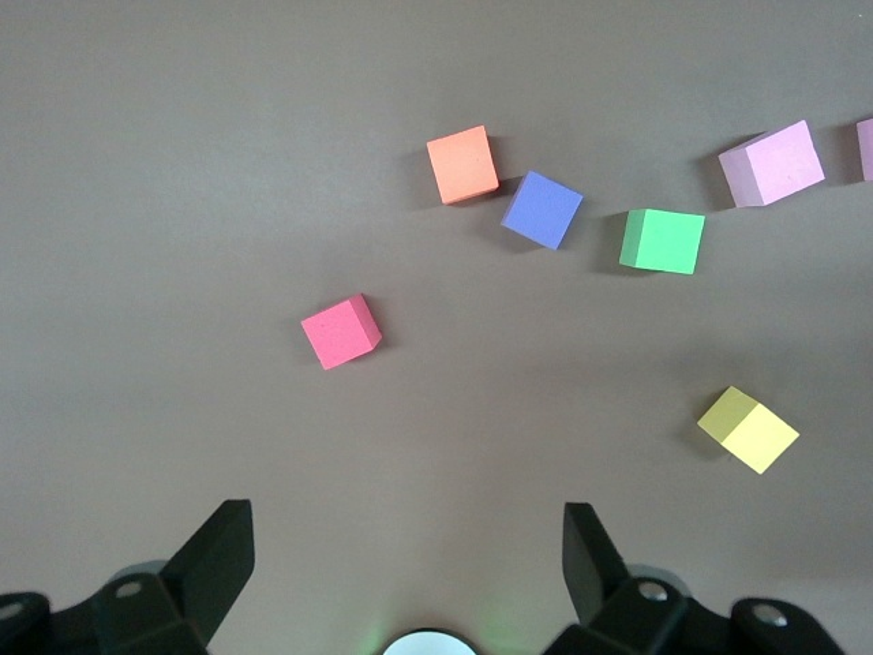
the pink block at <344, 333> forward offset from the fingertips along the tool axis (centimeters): 41.3
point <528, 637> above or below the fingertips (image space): below
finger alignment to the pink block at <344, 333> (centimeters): 9.5 to the left and 2.6 up
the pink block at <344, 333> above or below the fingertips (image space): above
